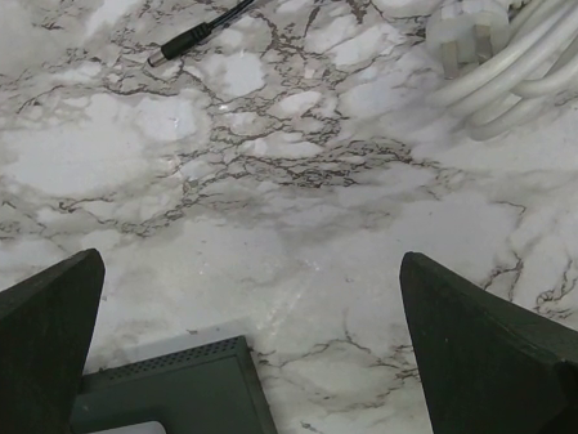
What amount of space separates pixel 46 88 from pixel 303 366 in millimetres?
202

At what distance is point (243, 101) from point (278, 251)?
8.0 cm

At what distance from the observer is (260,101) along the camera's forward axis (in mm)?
251

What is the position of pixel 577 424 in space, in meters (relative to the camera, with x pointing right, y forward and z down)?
(0.037, 0.066, 0.026)

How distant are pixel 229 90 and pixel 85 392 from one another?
0.174 metres

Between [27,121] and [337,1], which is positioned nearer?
[337,1]

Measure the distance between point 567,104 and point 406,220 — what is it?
93mm

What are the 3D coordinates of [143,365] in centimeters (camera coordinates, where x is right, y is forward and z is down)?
(-8.0, 27.6, 8.1)

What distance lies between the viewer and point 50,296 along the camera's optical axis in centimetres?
11.4

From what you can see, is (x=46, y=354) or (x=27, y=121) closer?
(x=46, y=354)

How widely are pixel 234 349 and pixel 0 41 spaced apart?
20.2 cm

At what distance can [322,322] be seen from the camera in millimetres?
271

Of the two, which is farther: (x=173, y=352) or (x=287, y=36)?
(x=173, y=352)

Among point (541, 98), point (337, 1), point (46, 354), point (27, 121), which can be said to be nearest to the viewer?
point (46, 354)

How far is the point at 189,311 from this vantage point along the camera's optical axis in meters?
0.276

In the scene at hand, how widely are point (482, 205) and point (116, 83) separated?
0.195 metres

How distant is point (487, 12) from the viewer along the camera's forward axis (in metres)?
0.207

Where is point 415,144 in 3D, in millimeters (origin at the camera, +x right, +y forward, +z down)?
(62, 250, -36)

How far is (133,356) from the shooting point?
0.931 ft

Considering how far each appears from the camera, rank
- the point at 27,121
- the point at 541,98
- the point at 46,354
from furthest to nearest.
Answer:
the point at 27,121 → the point at 541,98 → the point at 46,354

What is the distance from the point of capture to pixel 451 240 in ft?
0.845

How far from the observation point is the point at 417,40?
0.789 ft

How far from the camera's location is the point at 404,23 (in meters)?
0.239
